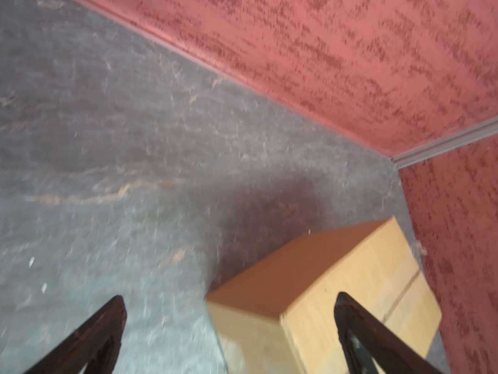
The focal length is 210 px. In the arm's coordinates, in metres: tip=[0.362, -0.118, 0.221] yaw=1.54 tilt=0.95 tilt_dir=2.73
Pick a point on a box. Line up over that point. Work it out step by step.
Box: at (270, 309)
Going straight down, the gripper lands at: (151, 289)
Gap right in the picture: about 0.075 m
Gap up in the picture: about -0.011 m
Picture right, in the arm's axes = (cos(yaw), sin(yaw)) = (cos(1.54), sin(1.54)) = (0.031, 1.000)
Picture up, in the arm's axes = (-sin(yaw), cos(yaw)) = (-1.000, 0.031)
Move = gap right * picture right + gap up * picture up = 0.075 * (0.031, 1.000) + (-0.011) * (-1.000, 0.031) = (0.013, 0.075) m
New position = tip + move = (0.362, -0.118) + (0.013, 0.075) = (0.375, -0.043) m
Length of the move = sqrt(0.013^2 + 0.075^2) = 0.076 m
Lined up to begin with (within 0.02 m)? 0.076 >= 0.02, so no
